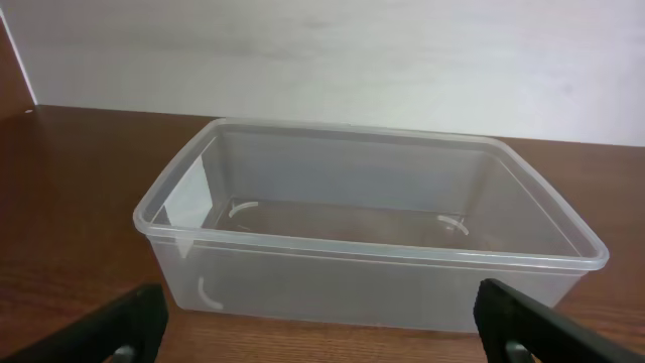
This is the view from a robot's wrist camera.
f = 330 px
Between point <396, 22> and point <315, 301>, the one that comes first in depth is point <315, 301>.
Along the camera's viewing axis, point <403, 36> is 21 inches out.
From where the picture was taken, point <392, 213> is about 16 inches away.
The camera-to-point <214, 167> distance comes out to 14 inches.
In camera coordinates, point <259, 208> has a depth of 15 inches.
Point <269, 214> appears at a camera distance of 15 inches.
